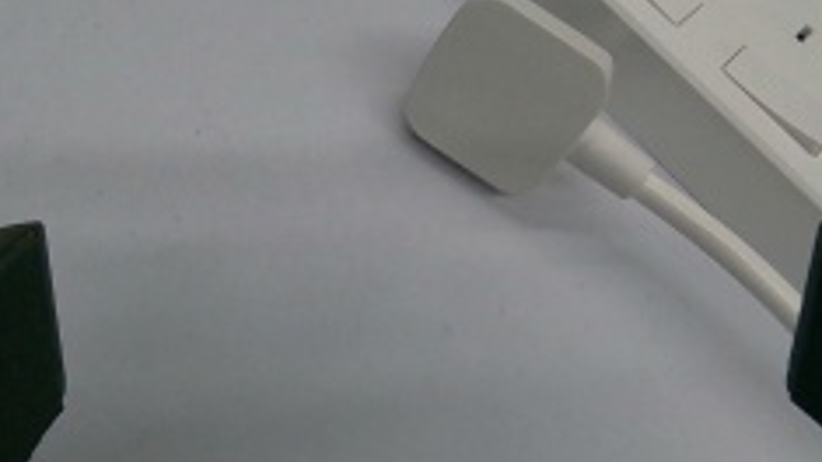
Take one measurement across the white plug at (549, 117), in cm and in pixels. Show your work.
Physical size ≈ 7.9 cm
Edge pixels: (434, 44), (744, 242)
Apparent size = √((744 − 434)² + (242 − 44)²) = 368 px
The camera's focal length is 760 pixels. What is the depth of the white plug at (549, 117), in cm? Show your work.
Distance from the camera = focal length × physical size ÷ apparent size = 760 × 7.9 ÷ 368 = 16.3 cm
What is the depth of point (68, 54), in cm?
16.0
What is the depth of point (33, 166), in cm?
14.8
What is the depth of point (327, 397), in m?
0.15
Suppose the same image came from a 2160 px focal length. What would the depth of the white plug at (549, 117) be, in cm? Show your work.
Distance from the camera = focal length × physical size ÷ apparent size = 2160 × 7.9 ÷ 368 = 46.4 cm
